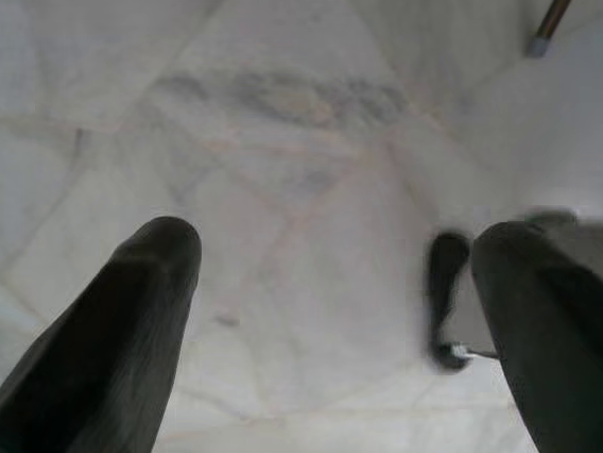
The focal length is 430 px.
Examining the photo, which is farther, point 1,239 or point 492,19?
point 1,239

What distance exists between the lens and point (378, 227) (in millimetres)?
602

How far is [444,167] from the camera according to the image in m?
0.593

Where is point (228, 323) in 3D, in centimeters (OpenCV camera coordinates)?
(-10.4, 13.9, 62.5)

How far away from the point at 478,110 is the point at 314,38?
0.821 ft

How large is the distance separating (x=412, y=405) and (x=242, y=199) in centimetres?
37.4

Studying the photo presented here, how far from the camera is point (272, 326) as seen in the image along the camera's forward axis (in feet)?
2.029

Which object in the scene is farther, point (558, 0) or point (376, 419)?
point (376, 419)

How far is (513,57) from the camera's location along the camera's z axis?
582 mm

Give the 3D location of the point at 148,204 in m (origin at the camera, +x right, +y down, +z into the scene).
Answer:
(-0.226, -0.032, 0.640)

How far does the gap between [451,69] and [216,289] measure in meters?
0.454

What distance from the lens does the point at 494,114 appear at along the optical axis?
1.921 ft

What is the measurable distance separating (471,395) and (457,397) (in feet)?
0.067

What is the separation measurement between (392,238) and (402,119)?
167 mm

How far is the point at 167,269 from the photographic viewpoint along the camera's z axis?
78 mm

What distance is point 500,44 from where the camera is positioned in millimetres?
584

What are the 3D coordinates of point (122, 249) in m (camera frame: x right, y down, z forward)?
(-0.034, 0.004, 0.082)

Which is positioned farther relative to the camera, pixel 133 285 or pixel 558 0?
pixel 558 0

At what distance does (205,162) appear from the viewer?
0.630 metres

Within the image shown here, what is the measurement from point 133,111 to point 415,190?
0.429 meters

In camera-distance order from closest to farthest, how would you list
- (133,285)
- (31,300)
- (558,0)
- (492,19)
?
1. (133,285)
2. (558,0)
3. (492,19)
4. (31,300)

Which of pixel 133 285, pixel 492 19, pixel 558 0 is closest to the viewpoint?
pixel 133 285

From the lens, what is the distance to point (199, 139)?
631 mm
